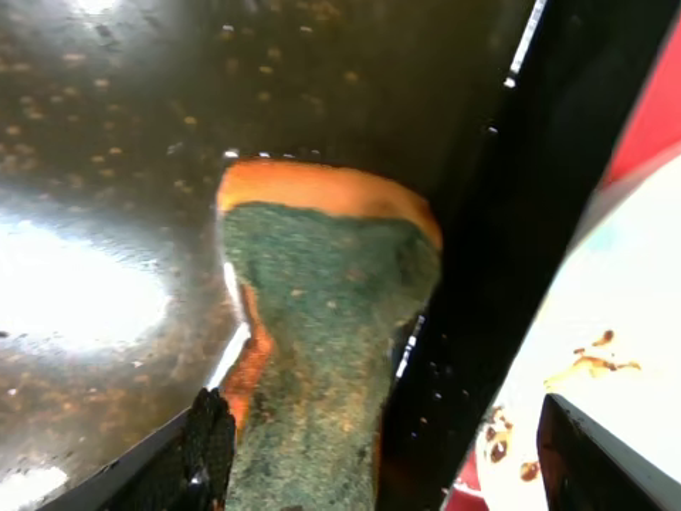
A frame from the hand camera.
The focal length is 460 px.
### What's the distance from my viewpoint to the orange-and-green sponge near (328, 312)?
Approximately 10.1 cm.

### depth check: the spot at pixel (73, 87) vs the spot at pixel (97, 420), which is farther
The spot at pixel (97, 420).

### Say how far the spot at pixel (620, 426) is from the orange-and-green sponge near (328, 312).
Approximately 14.7 cm.

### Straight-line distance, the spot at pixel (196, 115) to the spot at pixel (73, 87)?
Approximately 2.6 cm.

